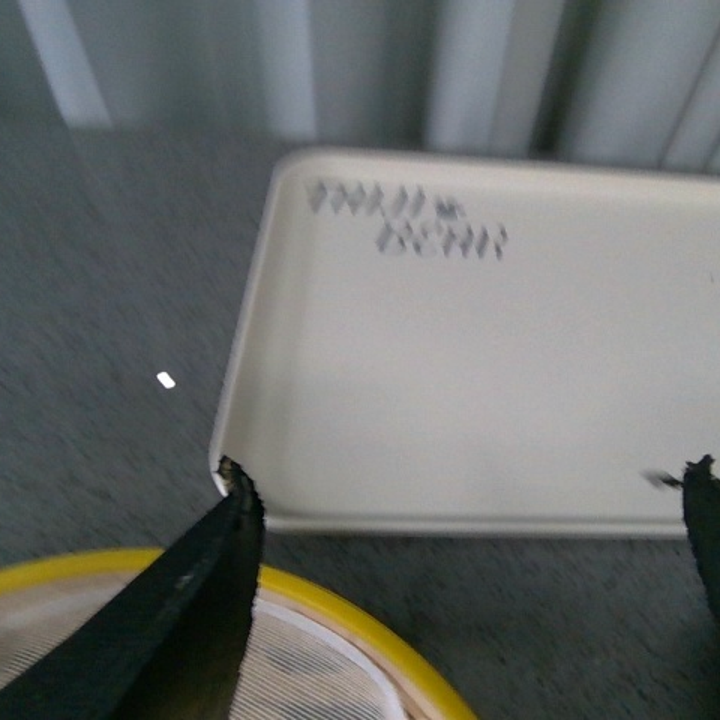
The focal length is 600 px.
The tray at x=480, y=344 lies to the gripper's right.
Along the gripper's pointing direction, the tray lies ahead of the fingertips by 20cm.
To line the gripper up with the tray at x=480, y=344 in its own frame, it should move 3cm right and 8cm down.
